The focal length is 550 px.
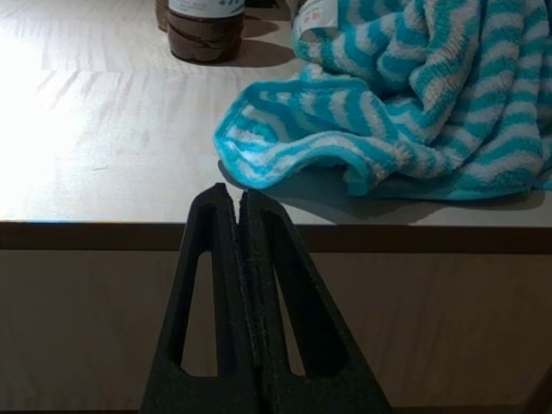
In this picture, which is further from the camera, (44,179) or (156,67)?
(156,67)

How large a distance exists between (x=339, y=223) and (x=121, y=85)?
0.216 meters

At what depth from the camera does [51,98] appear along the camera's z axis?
0.387 m

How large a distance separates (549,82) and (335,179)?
0.499 feet

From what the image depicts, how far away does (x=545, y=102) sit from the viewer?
37.4 centimetres

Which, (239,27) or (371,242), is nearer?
(371,242)

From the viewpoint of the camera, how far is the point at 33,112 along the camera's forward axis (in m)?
0.367

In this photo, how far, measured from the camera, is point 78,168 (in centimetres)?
31.9

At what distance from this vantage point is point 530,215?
13.61 inches

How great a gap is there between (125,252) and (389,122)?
0.545 feet

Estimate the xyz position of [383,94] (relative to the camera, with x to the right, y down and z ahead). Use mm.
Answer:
(66, -71, 367)

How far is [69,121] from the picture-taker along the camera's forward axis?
1.195 ft

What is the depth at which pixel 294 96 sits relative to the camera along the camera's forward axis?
0.328 m

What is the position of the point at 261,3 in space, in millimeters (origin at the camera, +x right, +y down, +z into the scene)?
(-19, -224, 620)

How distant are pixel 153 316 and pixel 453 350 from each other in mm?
205

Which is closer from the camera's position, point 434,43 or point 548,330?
point 434,43

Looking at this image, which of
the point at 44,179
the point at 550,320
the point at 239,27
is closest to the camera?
the point at 44,179

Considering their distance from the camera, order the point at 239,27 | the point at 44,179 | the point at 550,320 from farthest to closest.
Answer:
the point at 239,27
the point at 550,320
the point at 44,179

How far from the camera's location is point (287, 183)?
1.088 ft

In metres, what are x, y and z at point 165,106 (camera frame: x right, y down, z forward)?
(-0.082, -0.074, 0.399)

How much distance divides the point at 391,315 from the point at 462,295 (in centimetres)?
4.5

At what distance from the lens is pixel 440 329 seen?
372 mm

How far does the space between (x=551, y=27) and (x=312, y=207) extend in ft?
0.650
